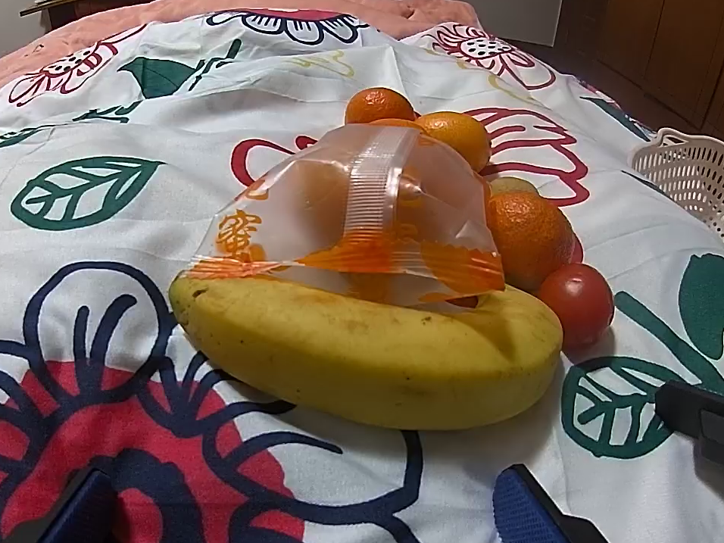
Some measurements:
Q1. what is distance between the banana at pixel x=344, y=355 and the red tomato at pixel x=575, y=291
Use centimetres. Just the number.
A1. 9.4

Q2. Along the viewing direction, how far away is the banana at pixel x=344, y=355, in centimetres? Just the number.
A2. 10.0

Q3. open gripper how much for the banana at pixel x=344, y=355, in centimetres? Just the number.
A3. 2.8

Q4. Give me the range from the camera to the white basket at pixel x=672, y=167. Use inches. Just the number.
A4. 11.6

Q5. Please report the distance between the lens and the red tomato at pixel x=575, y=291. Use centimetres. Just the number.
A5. 13.7

